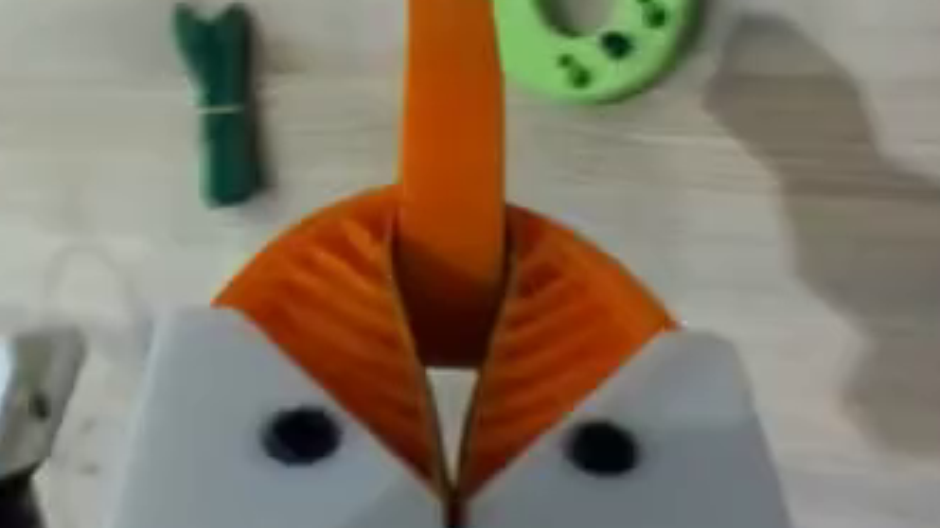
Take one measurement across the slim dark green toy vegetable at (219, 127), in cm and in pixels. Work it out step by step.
True size ≈ 9.2 cm
Opposite edges: (212, 18), (225, 205)
Size in pixels = √((225 − 212)² + (205 − 18)²) = 187 px
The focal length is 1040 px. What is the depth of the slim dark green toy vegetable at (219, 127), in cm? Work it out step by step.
Depth = focal length × true size ÷ size in pixels = 1040 × 9.2 ÷ 187 = 51.2 cm
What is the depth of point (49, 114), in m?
0.597
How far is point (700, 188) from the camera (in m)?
0.405
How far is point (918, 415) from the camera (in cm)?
36.3
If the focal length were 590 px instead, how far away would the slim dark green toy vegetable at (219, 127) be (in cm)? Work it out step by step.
Depth = focal length × true size ÷ size in pixels = 590 × 9.2 ÷ 187 = 29.0 cm
